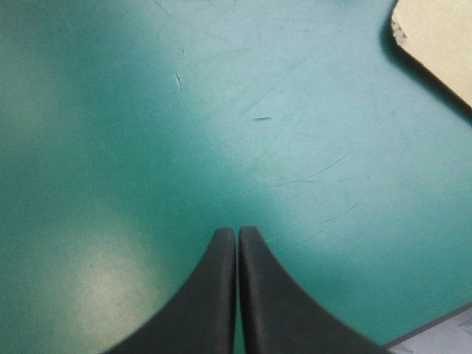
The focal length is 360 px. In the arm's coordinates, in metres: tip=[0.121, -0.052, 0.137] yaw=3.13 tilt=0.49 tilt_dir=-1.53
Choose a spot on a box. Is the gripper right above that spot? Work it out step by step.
Box: pixel (435, 37)
Where the gripper would land: (240, 235)
Gap right in the image ≈ 0.105 m
Gap up in the image ≈ 0.100 m
Image right, in the arm's axes = (cos(yaw), sin(yaw)) = (cos(3.13), sin(3.13)) = (-1.000, 0.012)
Image up, in the arm's axes = (-sin(yaw), cos(yaw)) = (-0.012, -1.000)
Move = gap right × image right + gap up × image up = 0.105 × (-1.000, 0.012) + 0.100 × (-0.012, -1.000) = (-0.106, -0.099) m
New position = tip + move = (0.121, -0.052) + (-0.106, -0.099) = (0.015, -0.151) m
Length of the move = √((-0.106)² + (-0.099)²) = 0.145 m
Lined up (within 0.02 m)? 0.145 ≥ 0.02, so no
